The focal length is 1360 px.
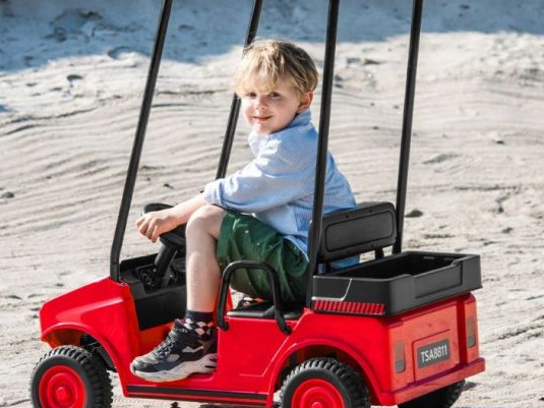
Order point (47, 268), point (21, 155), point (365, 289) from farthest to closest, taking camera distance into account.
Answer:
point (21, 155) → point (47, 268) → point (365, 289)

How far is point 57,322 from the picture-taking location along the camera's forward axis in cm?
518

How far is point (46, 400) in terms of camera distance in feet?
17.0

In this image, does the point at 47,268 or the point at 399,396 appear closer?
the point at 399,396

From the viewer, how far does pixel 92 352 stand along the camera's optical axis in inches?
205

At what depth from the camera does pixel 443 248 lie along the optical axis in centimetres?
816

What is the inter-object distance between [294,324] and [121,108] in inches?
235

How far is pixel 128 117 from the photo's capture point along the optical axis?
10.3m

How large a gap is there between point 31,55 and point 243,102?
650cm

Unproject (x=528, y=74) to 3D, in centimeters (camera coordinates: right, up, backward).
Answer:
(208, 105, -1105)

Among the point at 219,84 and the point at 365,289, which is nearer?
the point at 365,289

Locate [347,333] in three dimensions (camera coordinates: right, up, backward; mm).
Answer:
(252, -432, -4558)

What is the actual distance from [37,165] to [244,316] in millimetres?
5296

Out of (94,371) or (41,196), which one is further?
(41,196)

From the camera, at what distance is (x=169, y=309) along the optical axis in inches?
209

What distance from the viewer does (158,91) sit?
10609 millimetres

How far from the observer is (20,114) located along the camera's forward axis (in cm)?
1030

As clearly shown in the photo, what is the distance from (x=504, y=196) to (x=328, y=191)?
4.44 meters

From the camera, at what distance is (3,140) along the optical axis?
1002cm

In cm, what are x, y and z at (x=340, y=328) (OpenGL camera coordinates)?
(23, -42, -456)

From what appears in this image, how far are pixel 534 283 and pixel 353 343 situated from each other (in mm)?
2878

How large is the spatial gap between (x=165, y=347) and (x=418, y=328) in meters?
0.93

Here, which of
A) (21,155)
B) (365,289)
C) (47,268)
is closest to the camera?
(365,289)
